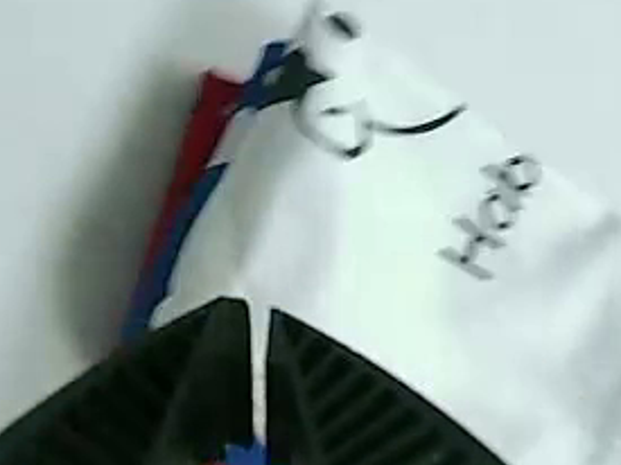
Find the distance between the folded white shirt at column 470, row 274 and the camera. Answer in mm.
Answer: 335 millimeters
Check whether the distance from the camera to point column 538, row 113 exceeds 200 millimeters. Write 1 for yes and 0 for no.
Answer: 1
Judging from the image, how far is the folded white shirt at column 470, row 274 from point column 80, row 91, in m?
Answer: 0.144 meters
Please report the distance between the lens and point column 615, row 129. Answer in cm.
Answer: 46.9 centimeters
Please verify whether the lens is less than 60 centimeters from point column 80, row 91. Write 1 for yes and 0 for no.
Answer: 1
